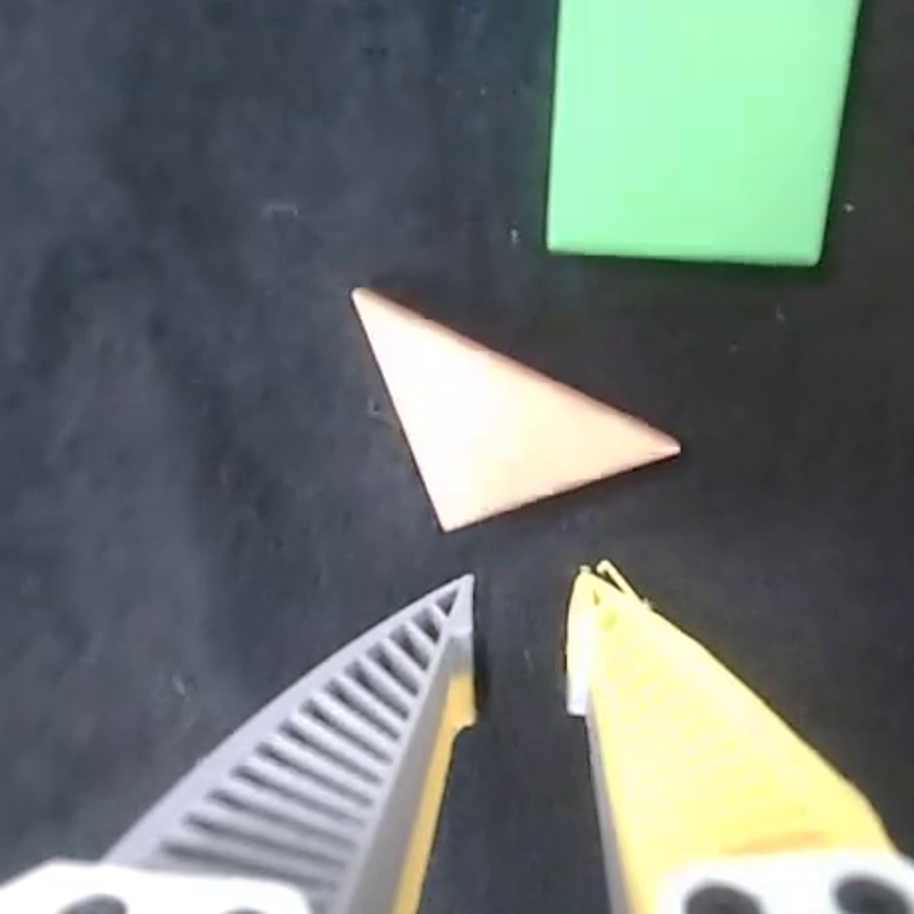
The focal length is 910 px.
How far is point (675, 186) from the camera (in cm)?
11.7
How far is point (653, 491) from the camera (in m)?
0.14
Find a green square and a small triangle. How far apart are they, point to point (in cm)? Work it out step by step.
Green square: pixel (697, 124), depth ≈ 11.5 cm
Small triangle: pixel (503, 424), depth ≈ 12.9 cm
Offset in the image plane ≈ 4.5 cm
Depth offset = 12.9 - 11.5 = 1.4 cm
Total distance = √(offset in the image plane² + depth offset²) = √(4.5² + 1.4²) = 4.7 cm
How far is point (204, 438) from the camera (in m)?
0.14
